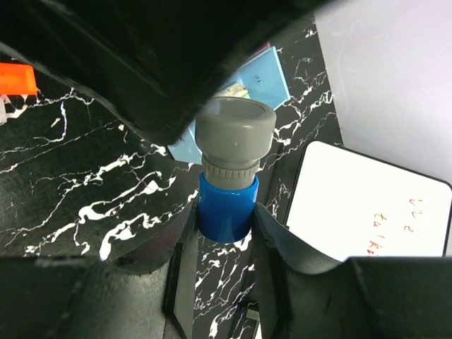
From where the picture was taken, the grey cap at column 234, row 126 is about 9.8 centimeters away.
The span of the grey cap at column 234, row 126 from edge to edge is 2.9 centimeters.
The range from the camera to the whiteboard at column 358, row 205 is 48.7 centimeters.
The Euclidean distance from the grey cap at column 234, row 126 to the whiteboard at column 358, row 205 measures 45.6 centimeters.
